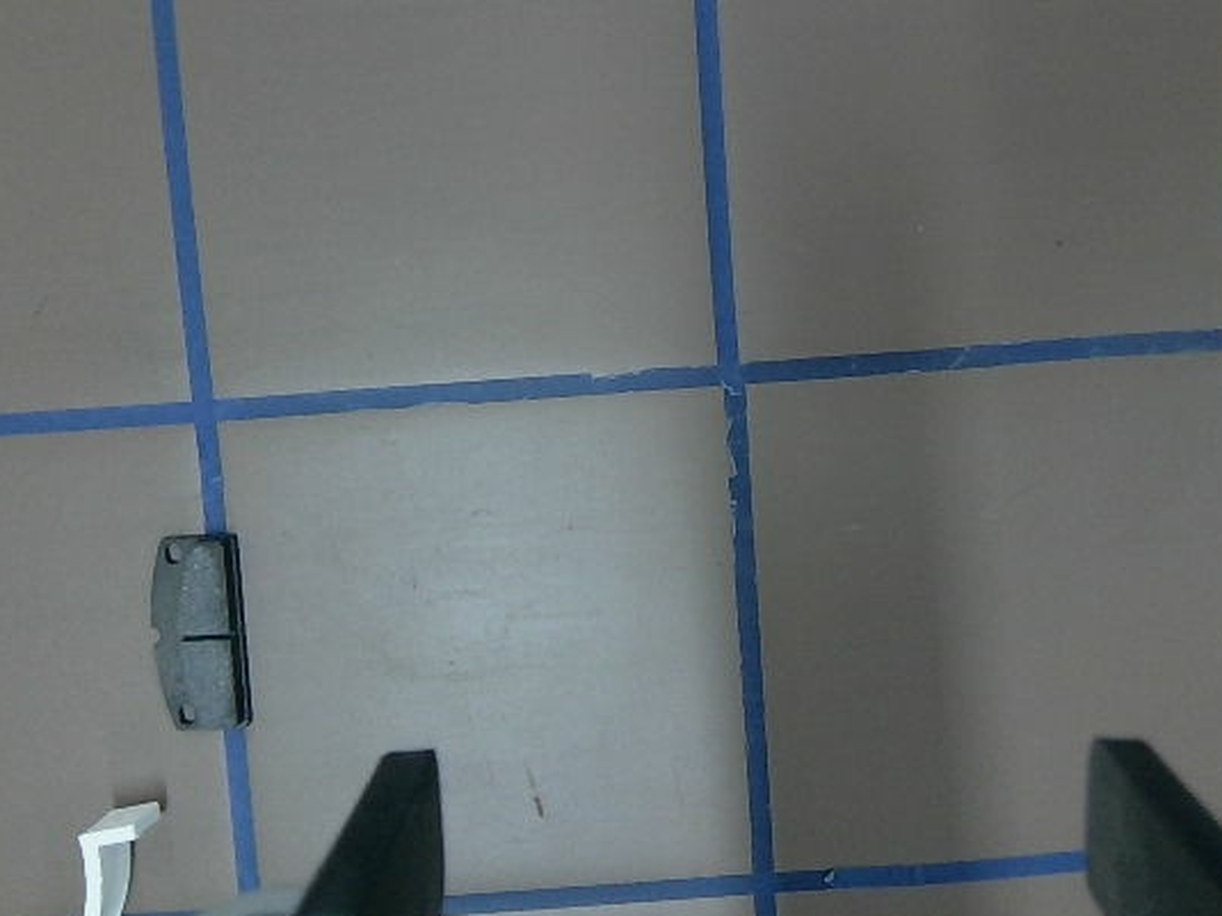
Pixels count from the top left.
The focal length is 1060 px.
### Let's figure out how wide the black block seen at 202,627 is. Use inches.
1.6 inches

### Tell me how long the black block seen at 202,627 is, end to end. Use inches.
3.5 inches

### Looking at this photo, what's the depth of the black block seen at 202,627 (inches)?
18.8 inches

